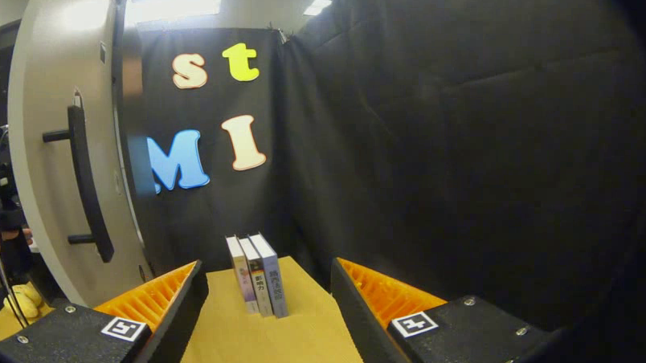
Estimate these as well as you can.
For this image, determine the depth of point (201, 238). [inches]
It's about 38.8in away.
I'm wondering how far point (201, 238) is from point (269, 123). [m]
They're about 0.673m apart.
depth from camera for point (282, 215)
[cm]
I'd estimate 113.8cm.
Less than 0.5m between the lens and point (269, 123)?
No
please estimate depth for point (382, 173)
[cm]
It's about 83.1cm away.
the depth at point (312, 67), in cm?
Close to 106.4cm.
